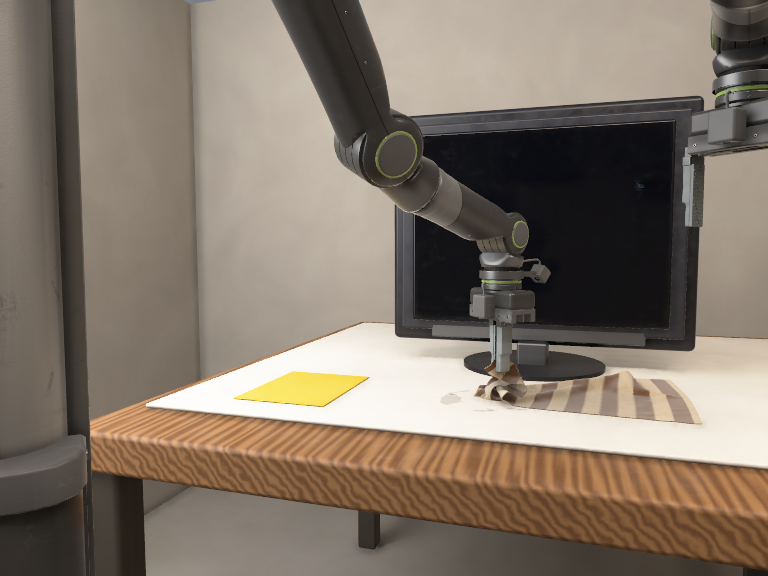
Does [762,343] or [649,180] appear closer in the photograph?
[649,180]

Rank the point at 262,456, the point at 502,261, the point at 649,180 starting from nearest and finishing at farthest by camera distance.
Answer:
1. the point at 262,456
2. the point at 502,261
3. the point at 649,180

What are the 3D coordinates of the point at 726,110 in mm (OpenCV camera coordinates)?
(367, -190, 645)

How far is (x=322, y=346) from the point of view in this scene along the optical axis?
4.814 ft

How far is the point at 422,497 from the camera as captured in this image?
69.1 cm

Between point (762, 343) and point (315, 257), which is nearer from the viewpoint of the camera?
point (762, 343)

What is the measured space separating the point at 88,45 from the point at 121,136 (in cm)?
29.5

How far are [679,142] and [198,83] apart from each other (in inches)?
75.71

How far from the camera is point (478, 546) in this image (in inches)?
78.13

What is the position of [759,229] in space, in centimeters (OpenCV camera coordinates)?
(114.8, -17.9, 184.4)

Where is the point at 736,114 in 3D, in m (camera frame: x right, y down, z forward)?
(0.373, -0.184, 0.639)

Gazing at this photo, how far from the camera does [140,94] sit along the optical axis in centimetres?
215.2

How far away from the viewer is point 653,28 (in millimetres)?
1894

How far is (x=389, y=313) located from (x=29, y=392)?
201.1 cm

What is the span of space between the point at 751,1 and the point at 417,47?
177.0 centimetres

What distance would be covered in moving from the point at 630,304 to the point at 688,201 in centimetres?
45.5

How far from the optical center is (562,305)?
118.9 cm

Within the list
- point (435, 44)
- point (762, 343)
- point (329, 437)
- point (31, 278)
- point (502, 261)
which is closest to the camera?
point (31, 278)

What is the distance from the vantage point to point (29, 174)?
0.769 ft

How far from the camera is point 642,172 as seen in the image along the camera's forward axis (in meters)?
1.125

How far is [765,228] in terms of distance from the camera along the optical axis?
1.839 meters

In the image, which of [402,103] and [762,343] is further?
[402,103]

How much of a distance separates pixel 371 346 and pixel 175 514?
126.7 cm
